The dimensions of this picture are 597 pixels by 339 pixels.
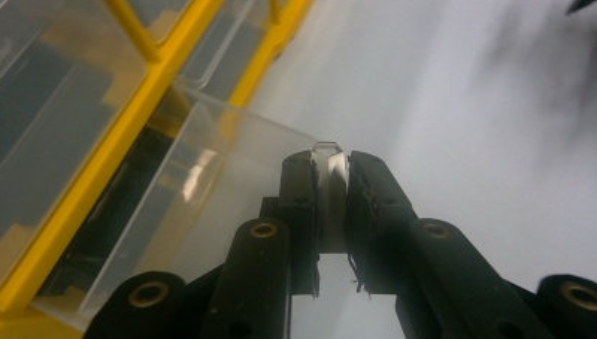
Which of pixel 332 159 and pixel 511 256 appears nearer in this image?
pixel 332 159

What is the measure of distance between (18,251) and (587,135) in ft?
1.256

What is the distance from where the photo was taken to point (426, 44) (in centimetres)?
29.9

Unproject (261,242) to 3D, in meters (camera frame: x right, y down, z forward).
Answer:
(-0.008, 0.015, 0.068)

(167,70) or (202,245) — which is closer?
(167,70)

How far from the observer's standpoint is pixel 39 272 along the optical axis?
128mm

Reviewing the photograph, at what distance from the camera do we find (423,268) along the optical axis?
0.063 m

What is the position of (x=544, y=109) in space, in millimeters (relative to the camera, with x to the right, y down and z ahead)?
(212, -52, 276)

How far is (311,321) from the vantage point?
0.224 m

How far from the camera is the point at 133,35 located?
134mm

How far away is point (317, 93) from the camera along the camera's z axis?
0.928ft

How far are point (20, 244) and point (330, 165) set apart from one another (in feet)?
0.398

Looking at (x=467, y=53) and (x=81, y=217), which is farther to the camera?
(x=467, y=53)

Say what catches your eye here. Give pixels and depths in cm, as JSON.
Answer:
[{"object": "drawer", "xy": [208, 175], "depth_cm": 23.1}]

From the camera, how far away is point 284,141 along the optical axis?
0.542 feet

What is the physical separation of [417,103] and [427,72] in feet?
0.114

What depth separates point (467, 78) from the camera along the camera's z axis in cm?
28.7

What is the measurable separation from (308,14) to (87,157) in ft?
0.815
